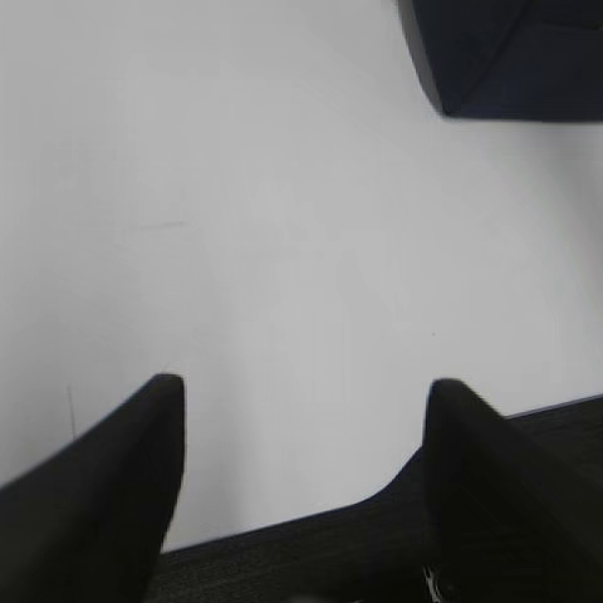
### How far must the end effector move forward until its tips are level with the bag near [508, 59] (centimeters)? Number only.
30.2

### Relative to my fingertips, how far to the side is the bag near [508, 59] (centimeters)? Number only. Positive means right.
12.2

